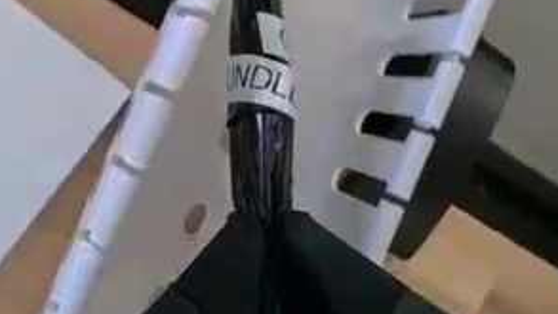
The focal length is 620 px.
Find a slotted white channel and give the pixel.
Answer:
(364,14)

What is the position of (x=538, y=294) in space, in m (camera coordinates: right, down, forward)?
(0.081, 0.043, 0.205)

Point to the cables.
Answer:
(256,90)

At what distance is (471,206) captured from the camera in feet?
0.66

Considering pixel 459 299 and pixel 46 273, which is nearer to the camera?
pixel 46 273

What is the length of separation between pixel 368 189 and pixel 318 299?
10.4 centimetres

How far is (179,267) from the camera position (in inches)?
6.61

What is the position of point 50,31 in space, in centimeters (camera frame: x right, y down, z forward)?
(-5.8, -3.2, 15.0)

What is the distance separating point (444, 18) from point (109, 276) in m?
0.12

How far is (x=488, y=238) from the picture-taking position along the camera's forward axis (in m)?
0.20

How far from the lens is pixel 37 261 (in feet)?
0.51

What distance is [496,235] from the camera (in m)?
0.20

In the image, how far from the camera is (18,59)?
0.15 m

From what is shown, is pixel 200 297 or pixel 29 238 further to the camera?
pixel 29 238

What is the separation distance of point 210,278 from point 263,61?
0.04m

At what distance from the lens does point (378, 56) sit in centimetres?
18.7

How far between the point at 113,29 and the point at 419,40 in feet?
0.28

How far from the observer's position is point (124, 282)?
0.16 m

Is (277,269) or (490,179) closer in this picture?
(277,269)
